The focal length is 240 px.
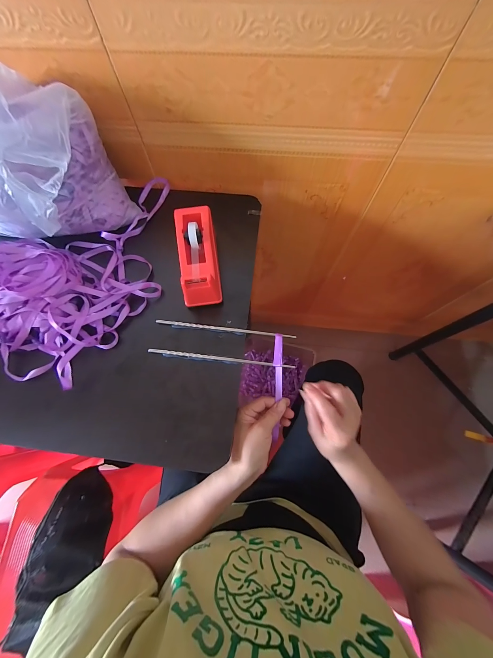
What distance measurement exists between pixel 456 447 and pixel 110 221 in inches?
56.20

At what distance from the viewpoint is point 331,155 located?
1.398 ft

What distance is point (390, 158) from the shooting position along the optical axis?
420 millimetres

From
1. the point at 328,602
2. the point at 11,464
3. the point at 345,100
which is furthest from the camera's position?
the point at 11,464

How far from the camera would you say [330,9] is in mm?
277

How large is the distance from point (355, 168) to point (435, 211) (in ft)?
0.701

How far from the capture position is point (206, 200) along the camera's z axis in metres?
0.507

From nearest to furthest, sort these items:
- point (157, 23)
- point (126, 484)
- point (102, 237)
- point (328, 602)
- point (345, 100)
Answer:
point (328, 602), point (157, 23), point (345, 100), point (102, 237), point (126, 484)

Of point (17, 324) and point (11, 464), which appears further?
point (11, 464)

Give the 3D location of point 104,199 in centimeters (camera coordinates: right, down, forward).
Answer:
(-25.1, -22.8, 41.9)

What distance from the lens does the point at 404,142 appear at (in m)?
0.394

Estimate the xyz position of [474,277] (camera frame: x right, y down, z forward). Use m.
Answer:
(0.680, -0.154, 0.706)

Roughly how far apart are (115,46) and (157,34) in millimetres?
65

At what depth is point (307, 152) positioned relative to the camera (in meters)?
0.427

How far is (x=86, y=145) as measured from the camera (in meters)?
0.375

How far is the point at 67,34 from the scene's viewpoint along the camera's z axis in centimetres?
31.8

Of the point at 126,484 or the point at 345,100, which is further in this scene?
the point at 126,484

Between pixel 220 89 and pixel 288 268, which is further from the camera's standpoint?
pixel 288 268

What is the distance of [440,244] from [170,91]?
2.142ft

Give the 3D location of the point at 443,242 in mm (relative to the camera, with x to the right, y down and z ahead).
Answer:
(481, -210, 577)

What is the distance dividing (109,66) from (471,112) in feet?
1.763

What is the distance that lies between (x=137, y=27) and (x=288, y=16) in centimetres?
19.3

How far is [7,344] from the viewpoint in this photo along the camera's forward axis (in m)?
0.362
